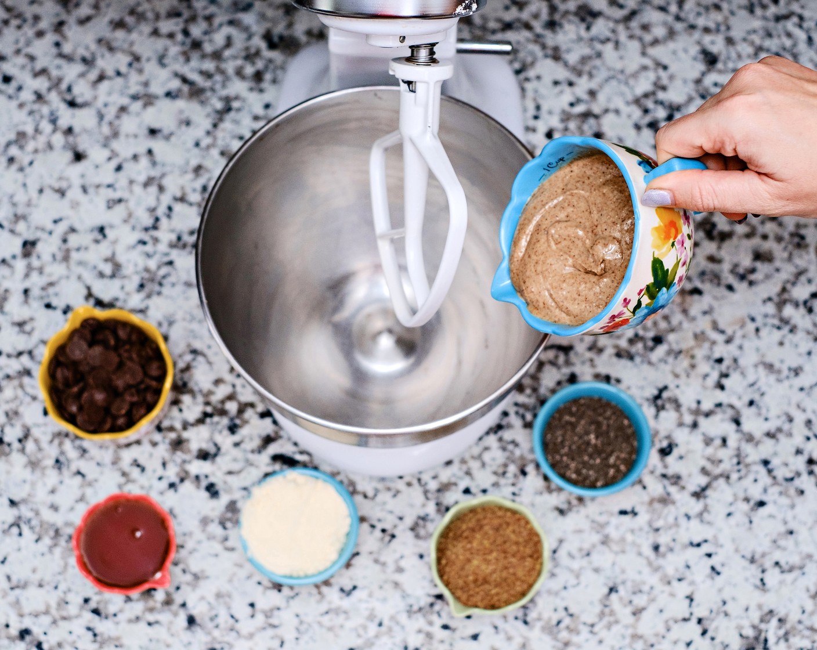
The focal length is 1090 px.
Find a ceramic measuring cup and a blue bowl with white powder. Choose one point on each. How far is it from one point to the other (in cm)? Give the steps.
Ceramic measuring cup: at (648, 240), depth ~ 56.9 cm
Blue bowl with white powder: at (281, 515), depth ~ 74.3 cm
Difference across the image ~ 27.4 cm
Depth difference = 74.3 - 56.9 = 17.4 cm
Distance = sqrt(difference across the image**2 + depth difference**2) = sqrt(27.4**2 + 17.4**2) = 32.5 cm
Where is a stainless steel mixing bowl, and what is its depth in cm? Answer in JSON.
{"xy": [338, 286], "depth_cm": 79.6}
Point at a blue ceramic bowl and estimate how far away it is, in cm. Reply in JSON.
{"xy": [343, 550], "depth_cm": 73.9}
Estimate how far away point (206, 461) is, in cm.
77.2
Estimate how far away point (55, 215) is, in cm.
81.5
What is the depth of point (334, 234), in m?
0.784
